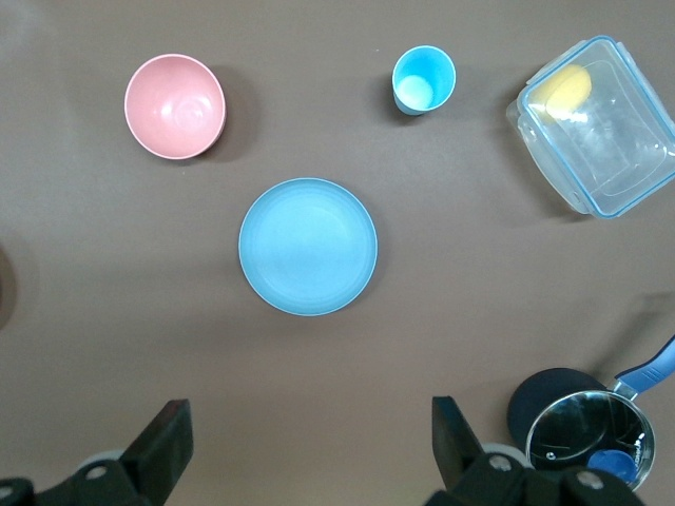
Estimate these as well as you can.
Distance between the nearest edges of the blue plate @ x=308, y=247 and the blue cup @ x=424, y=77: 12.7 cm
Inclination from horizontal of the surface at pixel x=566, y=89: 16°
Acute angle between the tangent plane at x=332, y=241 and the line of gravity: 89°
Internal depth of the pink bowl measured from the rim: 4.0 cm
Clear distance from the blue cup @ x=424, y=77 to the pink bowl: 23.1 cm
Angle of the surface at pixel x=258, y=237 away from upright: 70°
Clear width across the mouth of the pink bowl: 12.2 cm
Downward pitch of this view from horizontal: 82°
